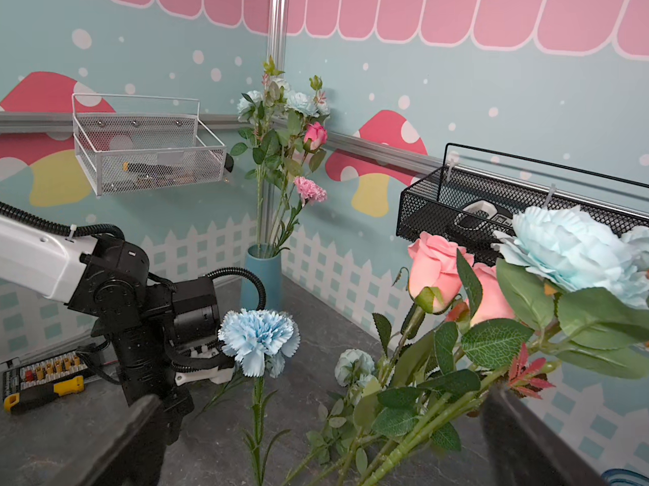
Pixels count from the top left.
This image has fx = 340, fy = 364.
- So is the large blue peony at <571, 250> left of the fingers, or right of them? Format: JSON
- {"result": "right"}
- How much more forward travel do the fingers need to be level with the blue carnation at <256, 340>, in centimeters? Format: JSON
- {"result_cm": 15.3}
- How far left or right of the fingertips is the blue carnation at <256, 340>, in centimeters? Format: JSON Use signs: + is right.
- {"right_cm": -5.3}
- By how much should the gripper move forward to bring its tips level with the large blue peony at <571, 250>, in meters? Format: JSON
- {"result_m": 0.091}
